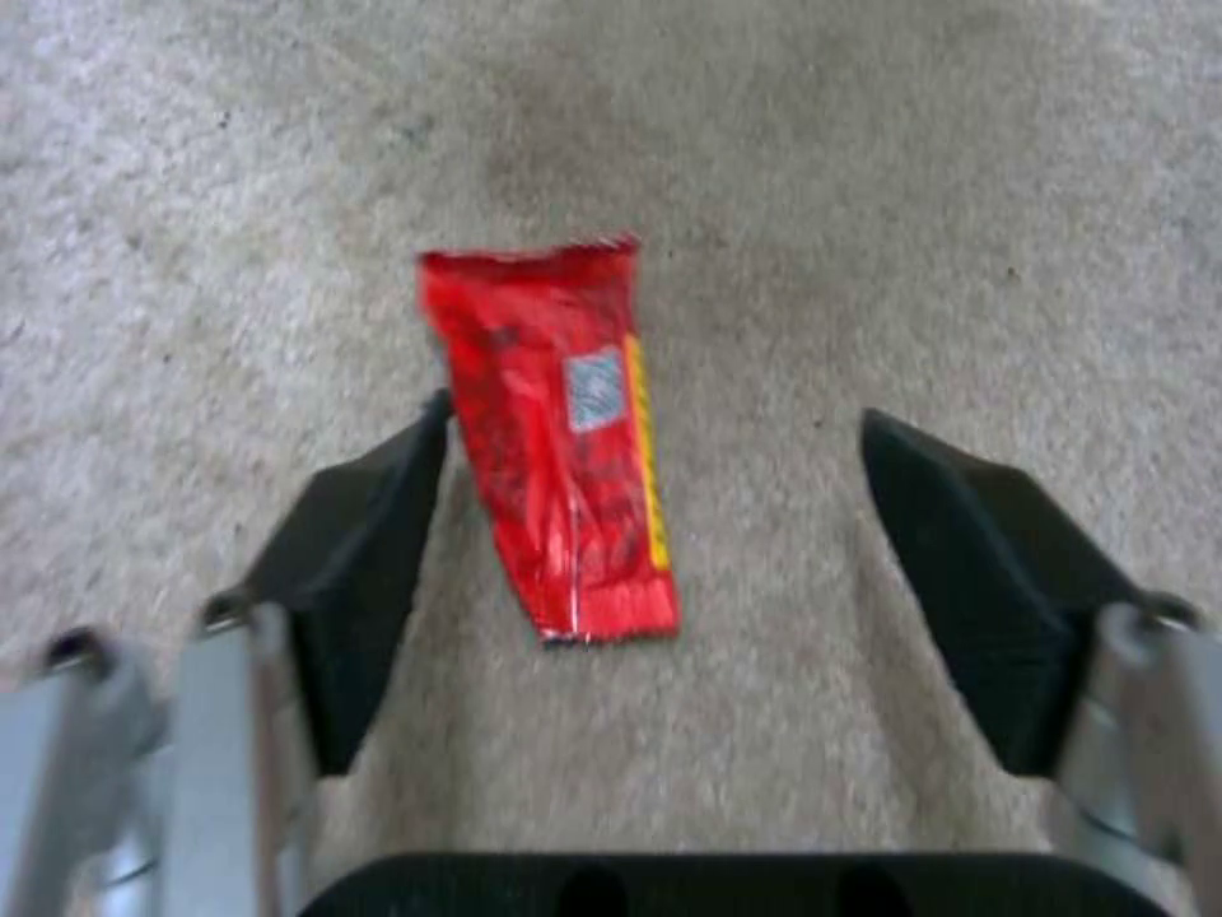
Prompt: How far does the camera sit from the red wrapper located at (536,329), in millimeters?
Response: 141 millimeters

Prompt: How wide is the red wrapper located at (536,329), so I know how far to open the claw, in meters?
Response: 0.039 meters

